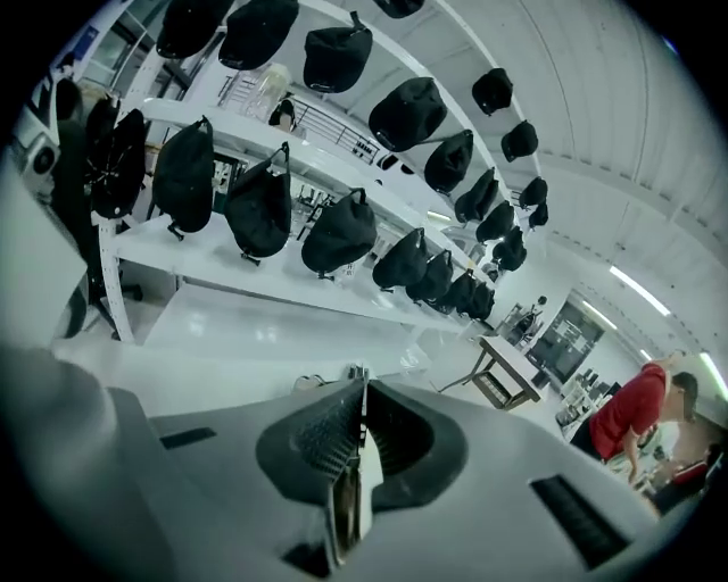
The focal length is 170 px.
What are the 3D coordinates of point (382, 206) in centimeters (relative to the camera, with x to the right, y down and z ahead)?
(4.3, -27.7, 48.3)

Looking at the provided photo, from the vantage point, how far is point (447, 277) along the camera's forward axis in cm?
66.0

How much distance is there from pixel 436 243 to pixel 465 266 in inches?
11.72

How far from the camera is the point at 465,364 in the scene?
216.1 centimetres

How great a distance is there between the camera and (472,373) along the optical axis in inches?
50.94

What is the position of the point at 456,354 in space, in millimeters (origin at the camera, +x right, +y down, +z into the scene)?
(1314, 849, 2326)

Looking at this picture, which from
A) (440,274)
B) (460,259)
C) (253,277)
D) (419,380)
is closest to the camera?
(253,277)

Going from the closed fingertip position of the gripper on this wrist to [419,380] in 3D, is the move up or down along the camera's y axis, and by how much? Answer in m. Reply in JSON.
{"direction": "down", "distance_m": 0.740}

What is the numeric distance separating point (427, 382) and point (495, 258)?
1247mm

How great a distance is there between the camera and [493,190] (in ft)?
1.799

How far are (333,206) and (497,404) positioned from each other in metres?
1.706

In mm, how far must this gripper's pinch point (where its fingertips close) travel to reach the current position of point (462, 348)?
3042

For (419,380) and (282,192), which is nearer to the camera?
(282,192)

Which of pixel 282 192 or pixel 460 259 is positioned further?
pixel 460 259

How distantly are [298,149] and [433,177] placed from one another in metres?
0.429

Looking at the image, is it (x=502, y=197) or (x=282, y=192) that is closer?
(x=282, y=192)

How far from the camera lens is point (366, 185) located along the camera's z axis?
428 mm

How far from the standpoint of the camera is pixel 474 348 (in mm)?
2841

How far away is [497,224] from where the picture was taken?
68.1cm

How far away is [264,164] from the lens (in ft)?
0.908

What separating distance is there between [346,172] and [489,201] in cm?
59.8

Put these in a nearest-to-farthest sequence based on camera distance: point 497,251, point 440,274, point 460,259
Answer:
point 440,274
point 460,259
point 497,251

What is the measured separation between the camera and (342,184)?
41.0 centimetres

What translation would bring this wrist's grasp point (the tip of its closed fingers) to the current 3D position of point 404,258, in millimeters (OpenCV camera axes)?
(122, -177, 429)

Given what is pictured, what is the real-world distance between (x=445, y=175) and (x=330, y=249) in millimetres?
443

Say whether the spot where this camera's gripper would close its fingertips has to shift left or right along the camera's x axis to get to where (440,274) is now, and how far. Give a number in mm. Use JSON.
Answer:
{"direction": "right", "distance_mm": 296}

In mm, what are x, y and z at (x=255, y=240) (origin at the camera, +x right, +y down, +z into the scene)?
(-257, -129, 337)
